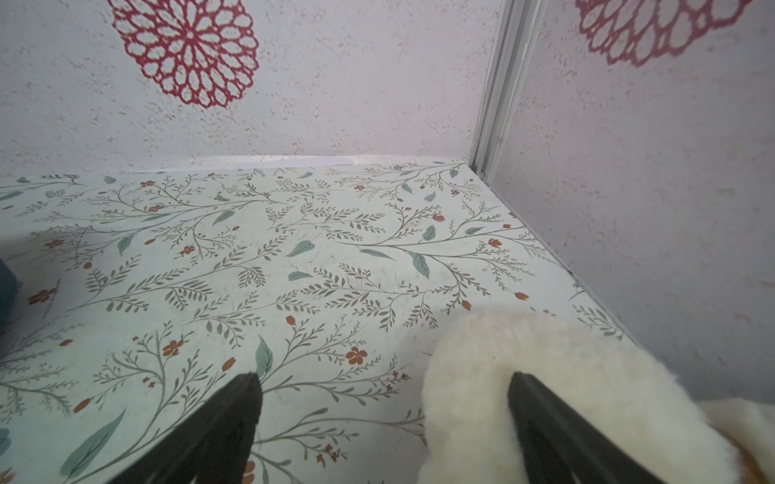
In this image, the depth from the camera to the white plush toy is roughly 109 millimeters.
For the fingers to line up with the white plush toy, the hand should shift 95 millimeters to the right.
